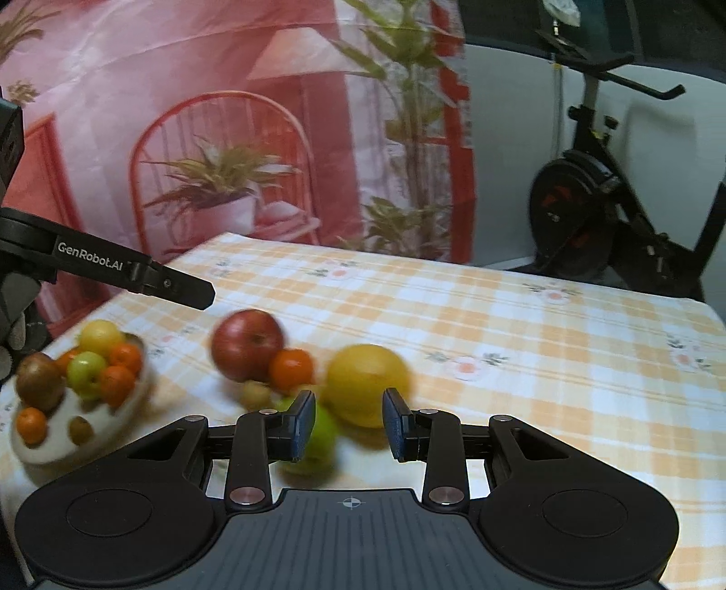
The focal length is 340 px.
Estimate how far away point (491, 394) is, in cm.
23.1
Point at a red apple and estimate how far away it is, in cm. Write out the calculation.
Location: (248, 339)
Edge pixels: (228, 378), (263, 311)
Size in the image = sqrt((263 - 228)**2 + (378 - 311)**2) = 76 px
Actual size ~ 6.1 cm
Depth = focal length * actual size / size in the image = 340 * 6.1 / 76 = 27.3 cm
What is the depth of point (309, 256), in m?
0.498
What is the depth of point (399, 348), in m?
0.293
